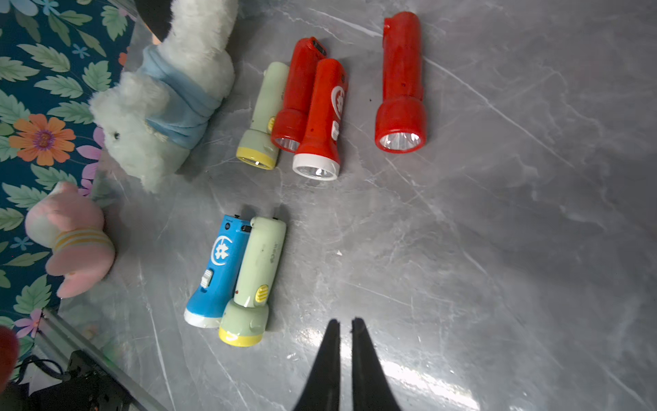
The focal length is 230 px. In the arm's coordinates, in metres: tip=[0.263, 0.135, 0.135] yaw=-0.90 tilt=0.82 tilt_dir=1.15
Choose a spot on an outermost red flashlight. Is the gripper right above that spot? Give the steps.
Outermost red flashlight: pixel (316, 161)
Spot straight below the gripper: (403, 294)
Gap right in the image ≈ -0.066 m
Gap up in the image ≈ 0.112 m
Image right, in the arm's axes = (cos(yaw), sin(yaw)) = (cos(-0.90), sin(-0.90)) = (0.622, -0.783)
Image up, in the arm's axes = (-sin(yaw), cos(yaw)) = (0.783, 0.622)
Move = gap right × image right + gap up × image up = -0.066 × (0.622, -0.783) + 0.112 × (0.783, 0.622) = (0.047, 0.121) m
Target = tip + move = (0.263, 0.135) + (0.047, 0.121) = (0.310, 0.256) m
Length of the move = √(0.047² + 0.121²) = 0.130 m
Lined up (within 0.02 m)? 0.130 ≥ 0.02, so no
